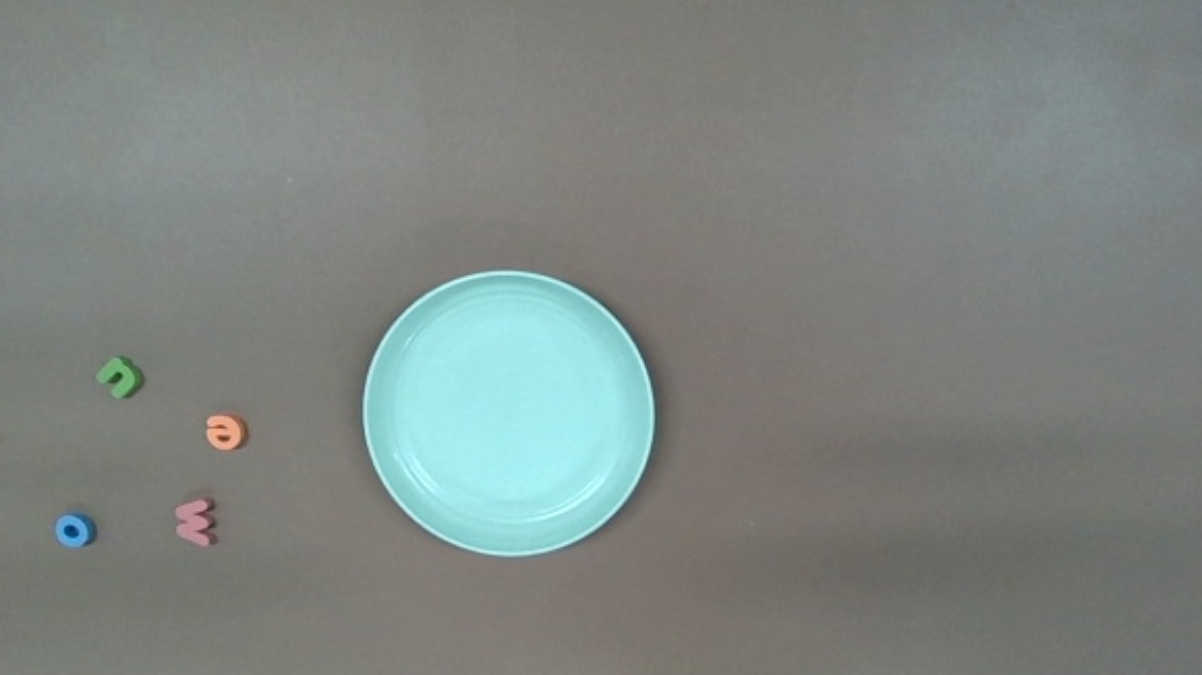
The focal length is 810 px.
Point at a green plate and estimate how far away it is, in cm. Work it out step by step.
Pixel: (510, 413)
Edge pixels: (363, 414), (655, 414)
Apparent span = 655 - 363 = 292 px
Actual span ≈ 19.9 cm
Depth = focal length · actual span / apparent span = 810 · 19.9 / 292 = 55.2 cm
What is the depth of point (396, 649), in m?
0.614
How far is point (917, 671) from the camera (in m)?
0.603
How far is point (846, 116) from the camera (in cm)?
51.6
